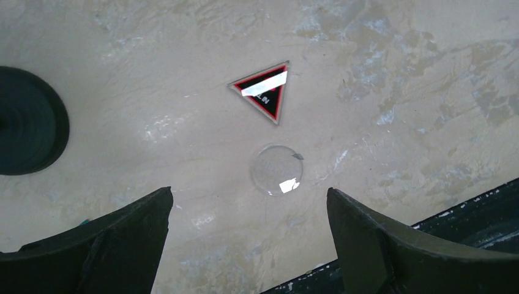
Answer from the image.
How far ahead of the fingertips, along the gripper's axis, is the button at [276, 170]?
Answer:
I'd say 10 cm.
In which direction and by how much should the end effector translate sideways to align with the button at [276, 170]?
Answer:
Maybe 2 cm to the right.
